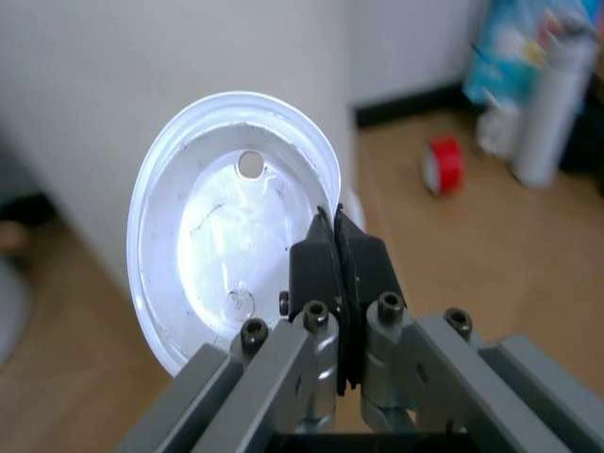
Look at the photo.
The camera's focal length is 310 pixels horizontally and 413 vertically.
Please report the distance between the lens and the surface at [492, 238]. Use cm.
57.5 centimetres
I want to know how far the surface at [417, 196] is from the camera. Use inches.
26.5 inches
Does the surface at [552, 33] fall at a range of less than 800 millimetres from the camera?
yes
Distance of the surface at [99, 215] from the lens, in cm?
27.3 centimetres
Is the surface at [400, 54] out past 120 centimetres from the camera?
no
